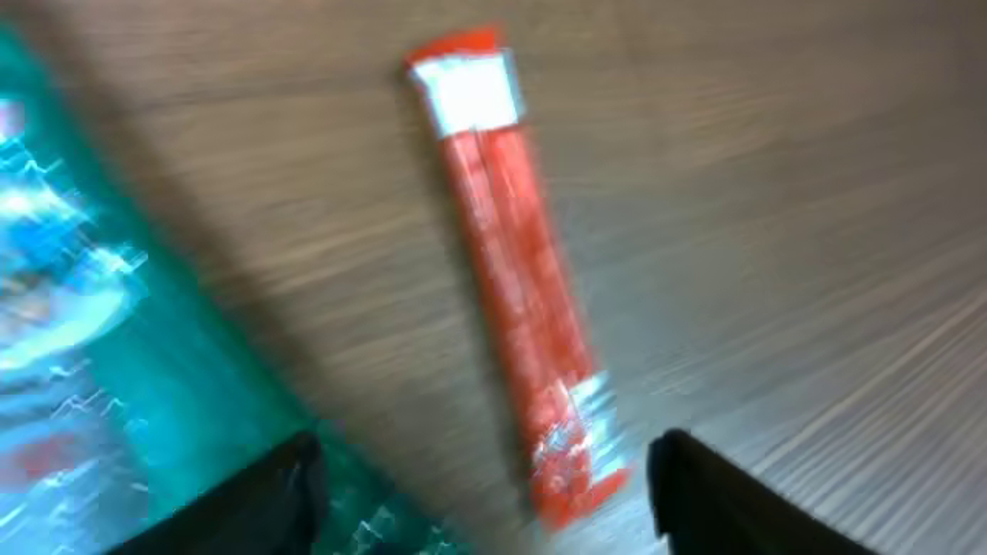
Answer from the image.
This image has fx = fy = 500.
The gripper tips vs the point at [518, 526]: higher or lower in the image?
higher
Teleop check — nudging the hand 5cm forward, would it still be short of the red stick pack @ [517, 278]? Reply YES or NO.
YES
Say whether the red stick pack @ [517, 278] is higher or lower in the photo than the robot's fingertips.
higher
